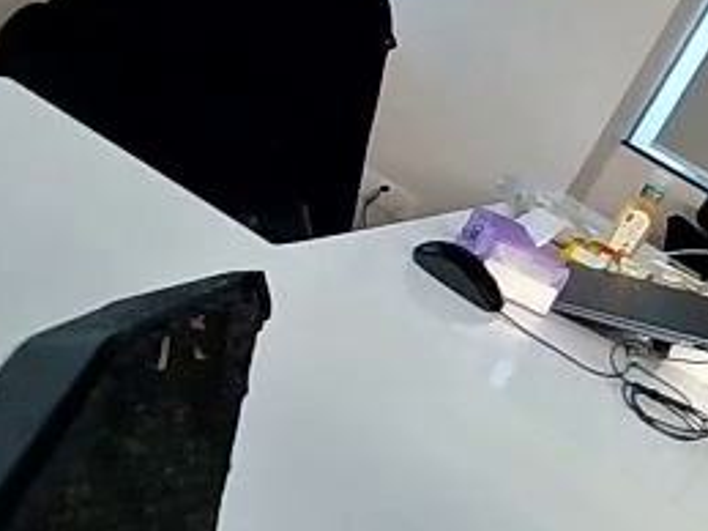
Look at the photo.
Question: Ranking the point at x=220, y=381 and the point at x=651, y=452 by distance from the camera, which comes out farther?
A: the point at x=220, y=381
B: the point at x=651, y=452
Answer: B

Question: How far from the camera would you say the point at x=69, y=513 is?
A: 296 mm
B: 139 mm
C: 66 mm
D: 31 mm
Answer: C

Question: How long would a straight line from the point at x=154, y=444 to the point at x=520, y=236 be?
A: 560 mm
B: 797 mm
Answer: B

Question: hey which is further back, the point at x=408, y=302 or the point at x=121, y=370
A: the point at x=121, y=370
B: the point at x=408, y=302
Answer: B

Question: What's the distance to the point at x=154, y=444 from the camera position?
A: 171 mm
B: 78 mm
C: 35 mm
Answer: B

